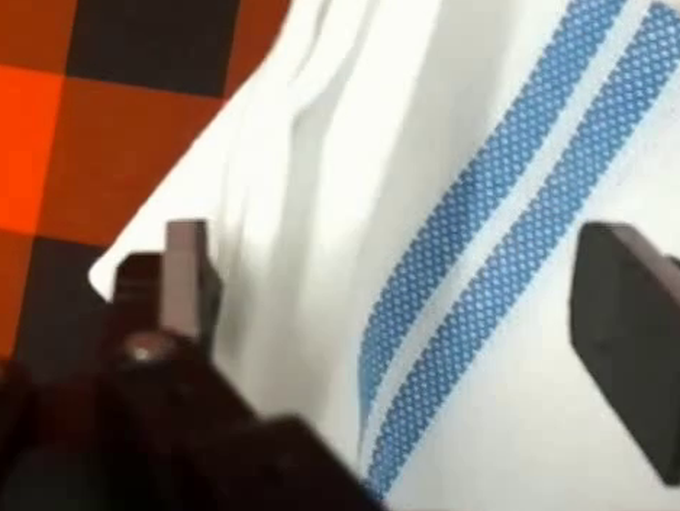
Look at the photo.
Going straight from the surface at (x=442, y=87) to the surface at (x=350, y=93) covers 0.02 m.
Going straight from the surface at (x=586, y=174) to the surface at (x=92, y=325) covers 0.13 m.
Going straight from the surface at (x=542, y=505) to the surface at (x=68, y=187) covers 0.13 m.
